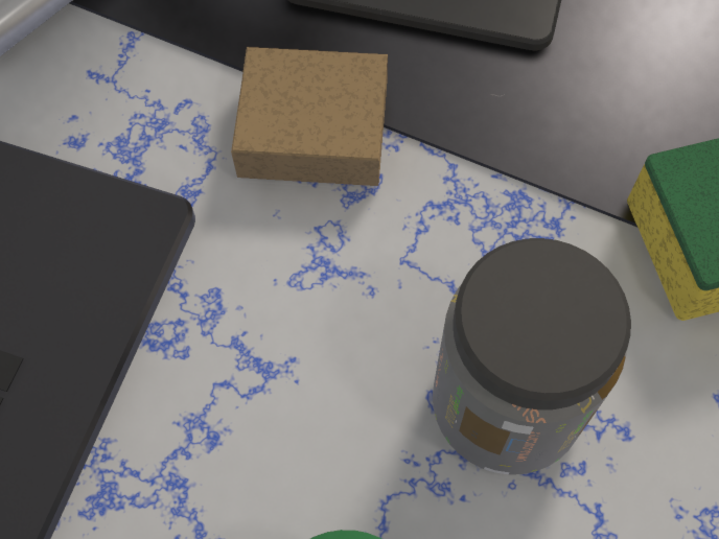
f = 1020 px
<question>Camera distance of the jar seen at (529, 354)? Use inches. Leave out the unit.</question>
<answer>13.6</answer>
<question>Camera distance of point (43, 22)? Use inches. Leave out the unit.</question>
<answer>20.6</answer>
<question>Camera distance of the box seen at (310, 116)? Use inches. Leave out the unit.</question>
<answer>18.7</answer>
